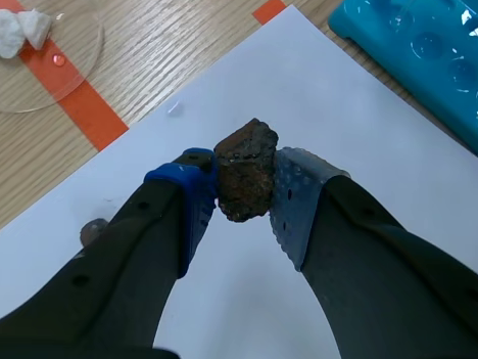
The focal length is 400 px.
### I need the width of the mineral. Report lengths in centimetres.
Around 1.9 cm.

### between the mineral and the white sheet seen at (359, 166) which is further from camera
The white sheet.

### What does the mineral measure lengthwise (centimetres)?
Around 3.6 cm.

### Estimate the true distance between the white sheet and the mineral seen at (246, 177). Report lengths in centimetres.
Around 9.5 cm.

